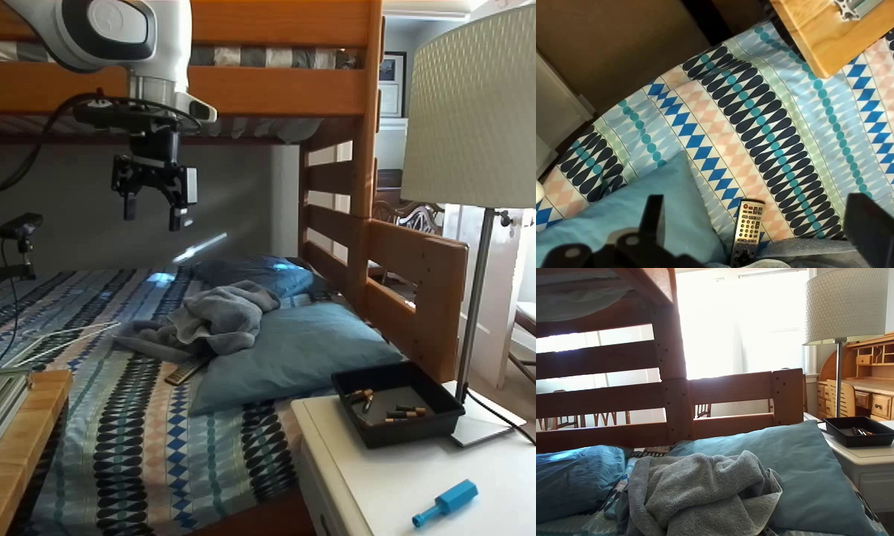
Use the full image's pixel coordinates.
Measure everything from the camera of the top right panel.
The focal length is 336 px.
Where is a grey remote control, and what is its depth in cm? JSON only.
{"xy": [748, 226], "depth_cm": 65.1}
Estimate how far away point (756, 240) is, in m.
0.662
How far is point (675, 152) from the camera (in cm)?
58.8
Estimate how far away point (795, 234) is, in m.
0.689
